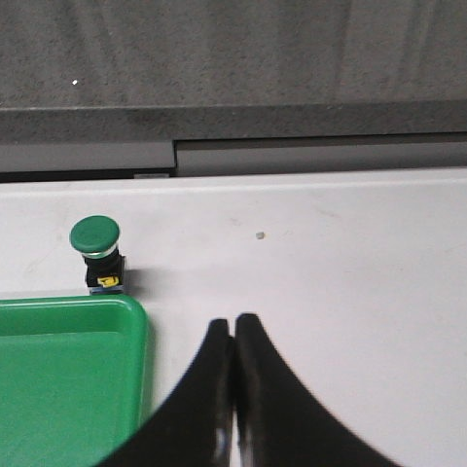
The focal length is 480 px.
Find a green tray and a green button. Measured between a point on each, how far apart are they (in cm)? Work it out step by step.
Green tray: pixel (32, 381), depth ≈ 37.1 cm
Green button: pixel (94, 233), depth ≈ 37.6 cm
Difference across the image ≈ 12.2 cm
Depth difference = 37.6 - 37.1 = 0.5 cm
Straight-line distance = √(difference across the image² + depth difference²) = √(12.2² + 0.5²) = 12.2 cm
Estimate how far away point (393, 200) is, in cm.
51.7
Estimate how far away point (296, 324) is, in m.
0.409
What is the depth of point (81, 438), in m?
0.341
